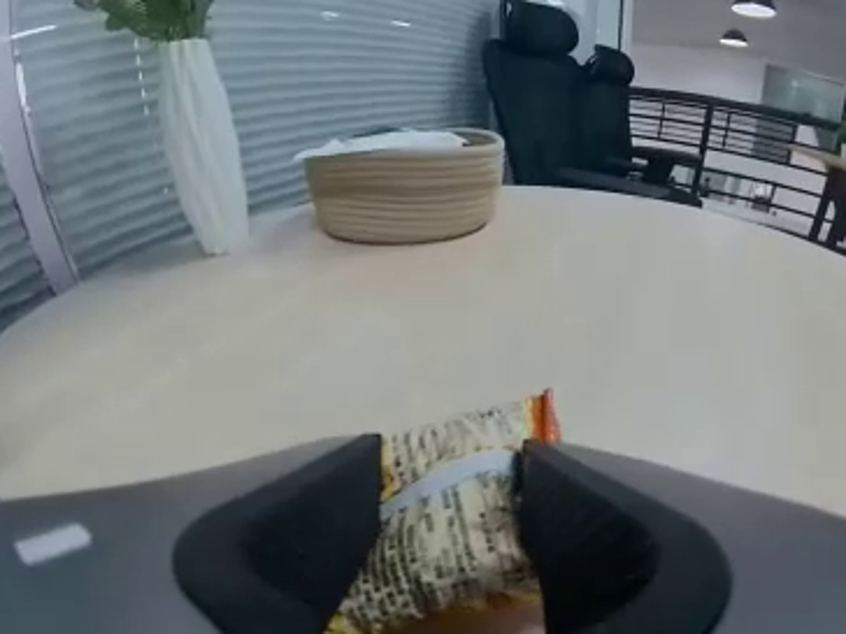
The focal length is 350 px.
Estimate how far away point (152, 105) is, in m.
0.347
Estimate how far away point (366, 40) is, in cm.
58.9
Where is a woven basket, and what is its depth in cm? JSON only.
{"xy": [382, 198], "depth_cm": 30.9}
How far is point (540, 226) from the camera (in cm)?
37.5
